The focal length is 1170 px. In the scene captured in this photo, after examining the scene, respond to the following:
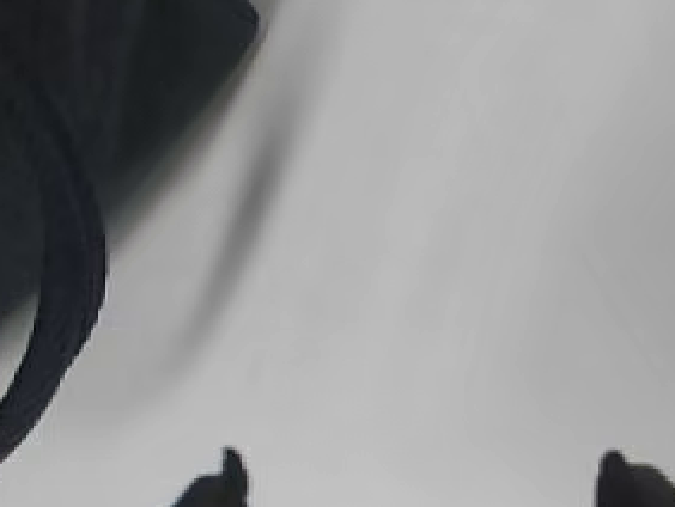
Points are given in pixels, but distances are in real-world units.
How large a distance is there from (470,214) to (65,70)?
0.148m

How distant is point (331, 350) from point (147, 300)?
0.208ft

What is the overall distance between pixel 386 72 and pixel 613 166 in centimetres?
8.2

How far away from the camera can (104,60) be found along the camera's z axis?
311mm

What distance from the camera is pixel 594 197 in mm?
377

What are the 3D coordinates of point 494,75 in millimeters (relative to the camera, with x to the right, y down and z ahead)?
(52, -60, 392)

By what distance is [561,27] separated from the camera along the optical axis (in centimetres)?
39.2

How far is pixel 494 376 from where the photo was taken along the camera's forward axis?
0.369 meters

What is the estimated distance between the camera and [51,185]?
0.931 ft

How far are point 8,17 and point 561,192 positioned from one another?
189 millimetres

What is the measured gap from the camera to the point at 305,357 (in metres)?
0.379

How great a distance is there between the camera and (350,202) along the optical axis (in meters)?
0.389

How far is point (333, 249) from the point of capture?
0.386 metres

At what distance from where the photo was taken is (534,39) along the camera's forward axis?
393 millimetres

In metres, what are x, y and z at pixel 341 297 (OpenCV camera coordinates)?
(0.001, 0.014, 0.382)

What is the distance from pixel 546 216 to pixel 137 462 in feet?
0.504

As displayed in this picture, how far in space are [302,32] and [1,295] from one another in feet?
0.453

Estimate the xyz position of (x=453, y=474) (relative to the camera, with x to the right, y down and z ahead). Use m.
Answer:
(0.036, 0.069, 0.364)
